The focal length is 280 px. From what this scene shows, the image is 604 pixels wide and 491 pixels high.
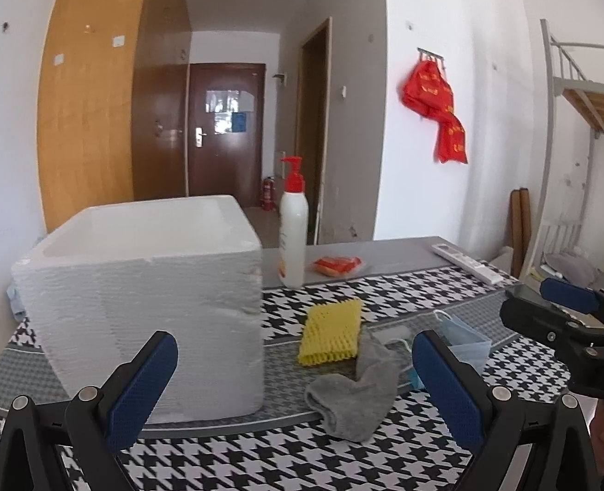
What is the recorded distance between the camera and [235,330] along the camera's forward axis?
180 mm

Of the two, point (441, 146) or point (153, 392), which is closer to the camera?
point (153, 392)

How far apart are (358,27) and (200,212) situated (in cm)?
179.2

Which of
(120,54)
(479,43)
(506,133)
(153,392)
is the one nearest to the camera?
(153,392)

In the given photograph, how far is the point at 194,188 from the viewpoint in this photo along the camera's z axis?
3.553 meters

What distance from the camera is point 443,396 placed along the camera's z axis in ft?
0.254

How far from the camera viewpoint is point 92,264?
0.130 metres

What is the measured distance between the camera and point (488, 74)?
1373 millimetres

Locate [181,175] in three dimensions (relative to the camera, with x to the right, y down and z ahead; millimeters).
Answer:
(-1382, -810, 3007)

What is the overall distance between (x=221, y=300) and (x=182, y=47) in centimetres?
315.3

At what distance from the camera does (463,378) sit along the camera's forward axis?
0.072 m

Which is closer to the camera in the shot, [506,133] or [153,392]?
[153,392]

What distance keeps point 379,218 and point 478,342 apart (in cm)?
129.3

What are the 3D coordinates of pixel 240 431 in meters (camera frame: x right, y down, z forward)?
(-0.052, 0.158, 0.201)

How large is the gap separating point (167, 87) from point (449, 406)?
2.480 m

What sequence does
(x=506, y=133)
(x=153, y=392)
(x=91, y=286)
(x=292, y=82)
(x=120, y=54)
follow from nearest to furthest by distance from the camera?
(x=153, y=392) → (x=91, y=286) → (x=120, y=54) → (x=506, y=133) → (x=292, y=82)

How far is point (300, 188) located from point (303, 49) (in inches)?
105.20

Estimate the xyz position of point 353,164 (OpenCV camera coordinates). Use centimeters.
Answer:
(32.2, -50.1, 168.7)

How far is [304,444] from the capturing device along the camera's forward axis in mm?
193

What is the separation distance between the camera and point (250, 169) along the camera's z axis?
370.7cm

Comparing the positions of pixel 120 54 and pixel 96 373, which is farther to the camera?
pixel 120 54

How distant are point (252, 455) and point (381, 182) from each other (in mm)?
1429

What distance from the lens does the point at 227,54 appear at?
119.80 inches
